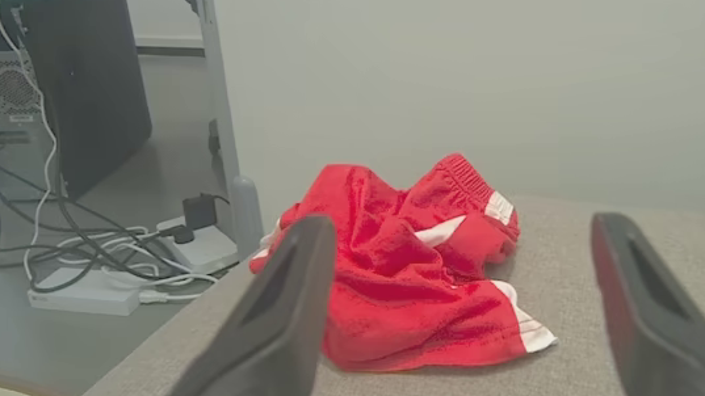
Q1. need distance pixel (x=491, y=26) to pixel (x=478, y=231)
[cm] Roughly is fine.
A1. about 46 cm

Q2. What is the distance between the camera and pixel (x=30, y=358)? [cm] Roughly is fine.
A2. about 112 cm

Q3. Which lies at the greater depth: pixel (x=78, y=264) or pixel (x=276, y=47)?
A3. pixel (x=78, y=264)

